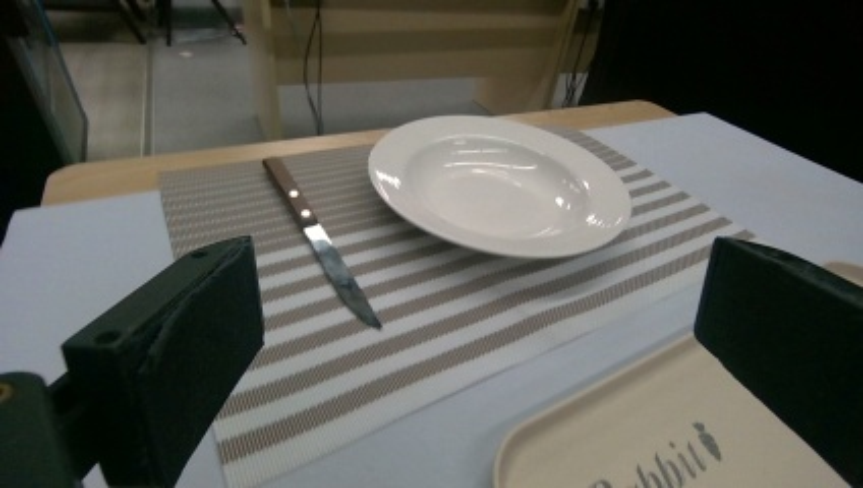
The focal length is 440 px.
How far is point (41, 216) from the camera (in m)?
0.314
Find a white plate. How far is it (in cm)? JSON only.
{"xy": [493, 184], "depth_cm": 40.1}
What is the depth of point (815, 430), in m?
0.071
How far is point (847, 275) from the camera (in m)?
0.353
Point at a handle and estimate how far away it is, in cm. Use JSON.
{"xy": [279, 175], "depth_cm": 36.9}
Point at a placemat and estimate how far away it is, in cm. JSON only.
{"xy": [477, 310], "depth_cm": 28.8}
